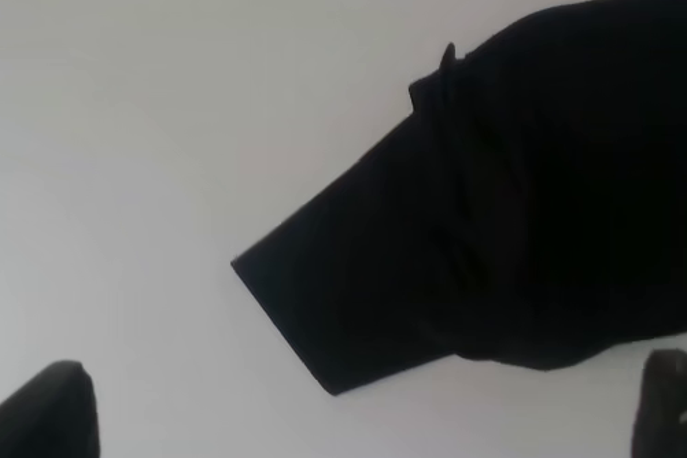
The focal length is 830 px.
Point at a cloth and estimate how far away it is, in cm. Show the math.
Location: (561, 209)
Opposite edges: (480, 48), (540, 368)
Apparent size = √((540 − 480)² + (368 − 48)²) = 326 px
Physical size ≈ 16.4 cm
Distance from the camera = focal length × physical size / apparent size = 830 × 16.4 / 326 = 41.8 cm
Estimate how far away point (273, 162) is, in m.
0.418
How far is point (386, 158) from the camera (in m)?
0.421
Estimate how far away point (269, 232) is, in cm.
41.2
